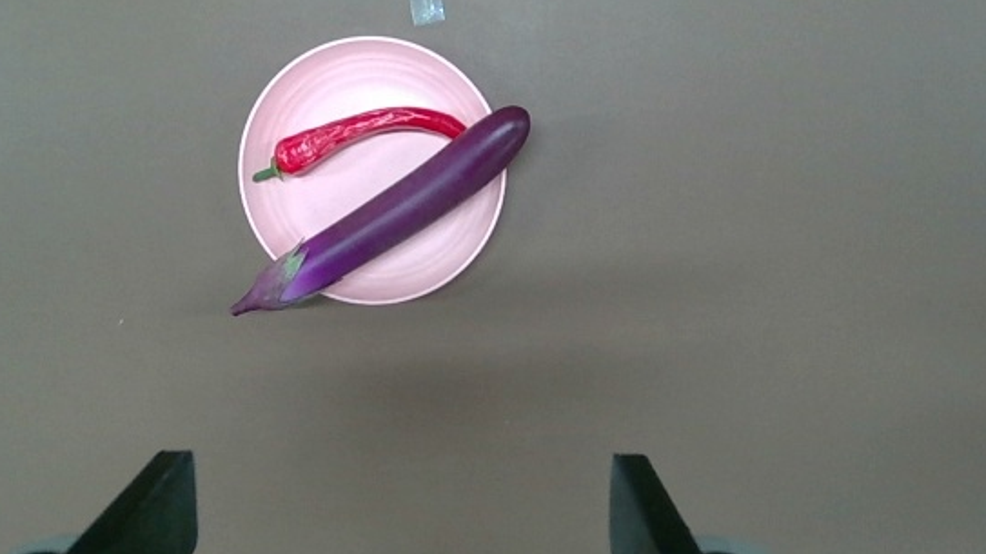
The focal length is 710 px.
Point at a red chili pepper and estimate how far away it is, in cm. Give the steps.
Position in the image: (302, 149)
Opposite edges: (275, 155), (449, 116)
Size in pixels = sqrt((449 - 275)**2 + (155 - 116)**2) = 178 px
True size ~ 13.2 cm
Distance = focal length * true size / size in pixels = 710 * 13.2 / 178 = 52.7 cm
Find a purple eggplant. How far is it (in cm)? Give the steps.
Position in the image: (471, 162)
Opposite edges: (253, 309), (529, 121)
Size in pixels = sqrt((529 - 253)**2 + (309 - 121)**2) = 334 px
True size ~ 23.7 cm
Distance = focal length * true size / size in pixels = 710 * 23.7 / 334 = 50.4 cm
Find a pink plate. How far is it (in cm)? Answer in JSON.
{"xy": [354, 75], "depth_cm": 52.5}
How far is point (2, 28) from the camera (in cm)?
54.3
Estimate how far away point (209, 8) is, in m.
0.535
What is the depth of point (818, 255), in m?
0.534
